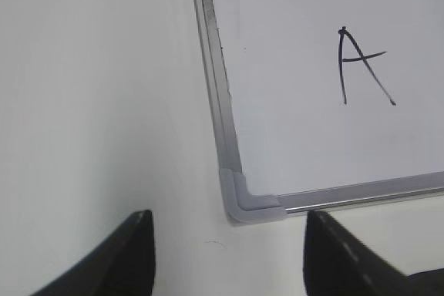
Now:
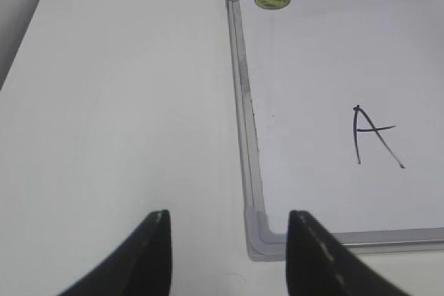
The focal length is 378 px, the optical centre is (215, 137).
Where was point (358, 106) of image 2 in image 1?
[343, 29]
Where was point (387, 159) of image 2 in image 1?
[376, 95]
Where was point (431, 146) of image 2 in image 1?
[425, 75]
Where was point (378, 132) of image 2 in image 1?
[367, 61]
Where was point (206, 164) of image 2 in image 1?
[171, 117]
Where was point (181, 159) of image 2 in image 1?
[141, 114]
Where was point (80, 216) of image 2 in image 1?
[32, 194]
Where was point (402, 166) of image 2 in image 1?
[393, 103]
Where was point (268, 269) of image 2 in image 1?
[250, 234]
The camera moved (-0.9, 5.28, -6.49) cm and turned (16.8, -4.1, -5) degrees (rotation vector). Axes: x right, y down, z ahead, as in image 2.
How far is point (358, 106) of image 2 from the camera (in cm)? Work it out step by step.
Match in image 1: (343, 29)
Lens distortion: small
Corrected for the turn = (343, 29) rotated by (-16.8, 4.1, 5) degrees = (373, 154)
Parallax in y = 154 − 106 = 48 px
Pixels from centre = 154 − 137 = 17 px
Depth = (focal length × move down − pixels from centre × move ahead) / parallax = (378 × 5.28 − 17 × (-6.49)) / 48 = (1995.84 − (-110.33)) / 48 = 2106.17 / 48 = 43.9 cm
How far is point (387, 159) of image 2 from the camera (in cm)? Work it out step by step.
Match in image 1: (376, 95)
Lens distortion: small
Corrected for the turn = (376, 95) rotated by (-16.8, 4.1, 5) degrees = (410, 224)
Parallax in y = 224 − 159 = 65 px
Pixels from centre = 224 − 137 = 87 px
Depth = (focal length × move down − pixels from centre × move ahead) / parallax = (378 × 5.28 − 87 × (-6.49)) / 65 = (1995.84 − (-564.63)) / 65 = 2560.47 / 65 = 39.4 cm
